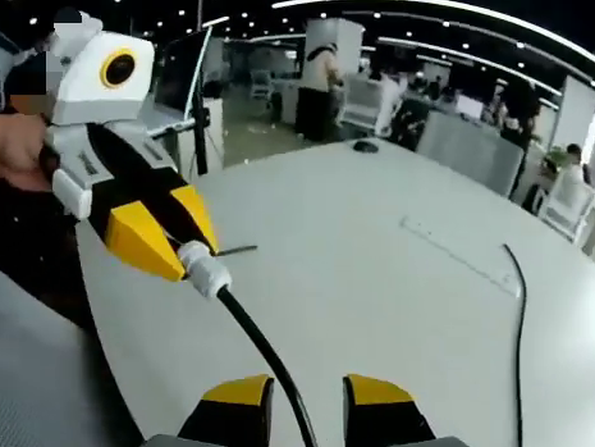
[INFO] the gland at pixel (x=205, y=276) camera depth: 12.2 centimetres
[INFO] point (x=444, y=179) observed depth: 85.2 centimetres
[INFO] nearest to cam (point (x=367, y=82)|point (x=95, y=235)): point (x=95, y=235)
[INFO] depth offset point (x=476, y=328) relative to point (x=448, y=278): -9.3 centimetres
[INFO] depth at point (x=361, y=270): 42.2 centimetres
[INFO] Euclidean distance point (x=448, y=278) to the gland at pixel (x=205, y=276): 43.9 centimetres
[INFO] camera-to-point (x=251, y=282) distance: 38.0 centimetres
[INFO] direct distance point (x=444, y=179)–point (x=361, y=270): 64.4 centimetres
